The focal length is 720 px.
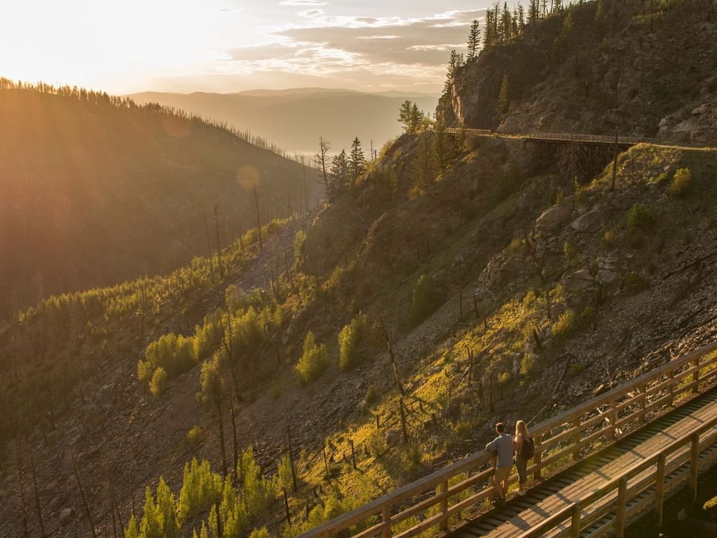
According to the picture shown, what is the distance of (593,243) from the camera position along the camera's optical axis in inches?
2013

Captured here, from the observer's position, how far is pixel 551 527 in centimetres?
1099

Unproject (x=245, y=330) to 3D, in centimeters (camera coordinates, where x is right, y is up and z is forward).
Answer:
(-1202, -663, 7741)

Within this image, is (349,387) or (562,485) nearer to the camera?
(562,485)

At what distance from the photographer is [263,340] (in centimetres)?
7632

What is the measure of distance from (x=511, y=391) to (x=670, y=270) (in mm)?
12575

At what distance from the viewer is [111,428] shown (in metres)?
79.4

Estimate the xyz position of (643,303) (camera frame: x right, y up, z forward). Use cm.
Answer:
(1686, -206, 4205)

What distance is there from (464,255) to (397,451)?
24.8 meters

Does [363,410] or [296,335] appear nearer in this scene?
[363,410]

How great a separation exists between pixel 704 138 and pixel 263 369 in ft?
164

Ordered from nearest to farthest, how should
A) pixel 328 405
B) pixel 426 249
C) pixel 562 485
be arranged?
pixel 562 485 → pixel 328 405 → pixel 426 249

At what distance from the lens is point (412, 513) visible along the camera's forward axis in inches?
503

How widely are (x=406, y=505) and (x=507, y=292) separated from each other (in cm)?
1985

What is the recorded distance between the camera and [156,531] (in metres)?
51.5

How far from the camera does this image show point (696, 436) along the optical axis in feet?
39.9

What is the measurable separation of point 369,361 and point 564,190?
2348 cm

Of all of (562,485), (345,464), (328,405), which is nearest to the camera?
(562,485)

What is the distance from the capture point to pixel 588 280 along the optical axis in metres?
46.8

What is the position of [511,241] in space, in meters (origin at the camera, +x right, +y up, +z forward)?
(13.07, 2.33, 61.41)

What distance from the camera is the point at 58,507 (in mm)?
69144

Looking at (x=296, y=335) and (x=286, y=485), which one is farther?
(x=296, y=335)

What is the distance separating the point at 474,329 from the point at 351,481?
586 inches
